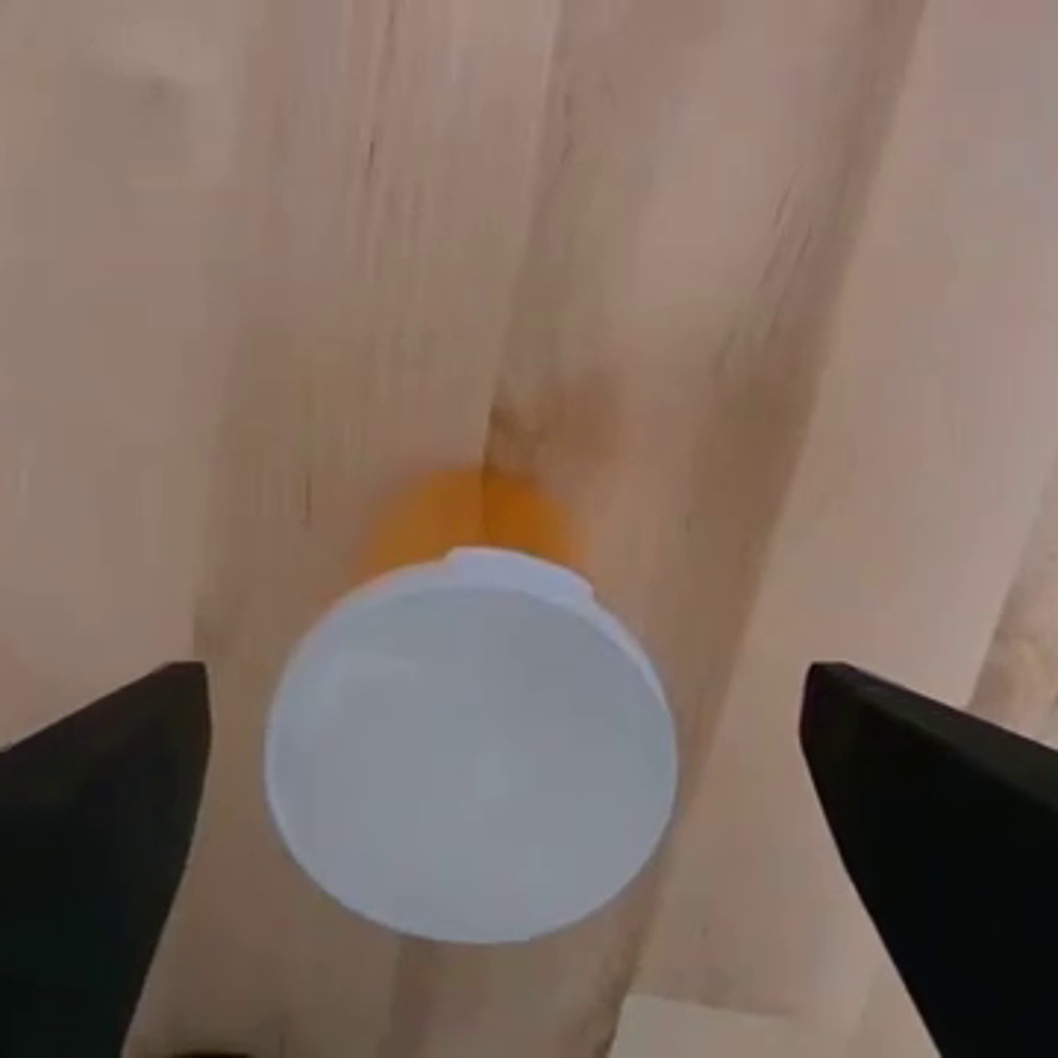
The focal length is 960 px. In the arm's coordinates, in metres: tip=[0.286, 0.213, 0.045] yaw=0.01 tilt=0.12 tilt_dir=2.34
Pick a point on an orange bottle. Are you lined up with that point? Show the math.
Orange bottle: at (471, 736)
Where the gripper would land: (519, 695)
Gap right in the image ≈ -0.005 m
Gap up in the image ≈ 0.000 m
Image right, in the arm's axes = (cos(yaw), sin(yaw)) = (cos(0.01), sin(0.01)) = (1.000, 0.010)
Image up, in the arm's axes = (-sin(yaw), cos(yaw)) = (-0.010, 1.000)
Move = gap right × image right + gap up × image up = -0.005 × (1.000, 0.010) + 0.000 × (-0.010, 1.000) = (-0.005, 0.000) m
New position = tip + move = (0.286, 0.213) + (-0.005, 0.000) = (0.281, 0.213) m
Distance to move = √((-0.005)² + 0.000²) = 0.005 m
Lined up (within 0.02 m)? 0.005 < 0.02, so yes
